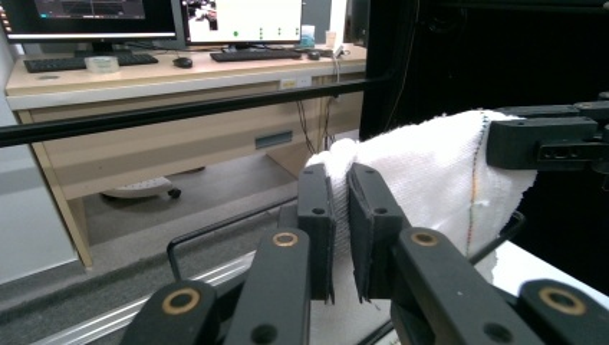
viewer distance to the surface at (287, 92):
109.1 cm
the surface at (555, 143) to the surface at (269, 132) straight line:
141.6 cm
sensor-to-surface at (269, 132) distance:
151.6 cm
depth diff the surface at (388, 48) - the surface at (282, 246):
125.9 cm
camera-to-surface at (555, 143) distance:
14.1 cm
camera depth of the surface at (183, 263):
132.0 cm
